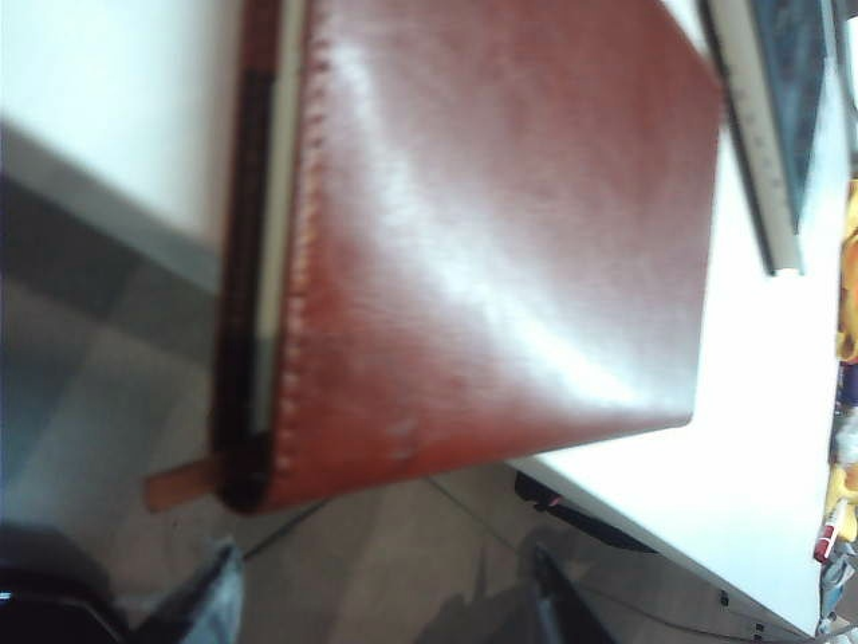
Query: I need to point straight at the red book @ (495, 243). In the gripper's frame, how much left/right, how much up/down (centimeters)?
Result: 2.1 centimeters right, then 3.0 centimeters up
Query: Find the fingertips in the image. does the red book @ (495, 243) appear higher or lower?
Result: higher
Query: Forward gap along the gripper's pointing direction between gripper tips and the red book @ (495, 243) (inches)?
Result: approximately 2.4 inches
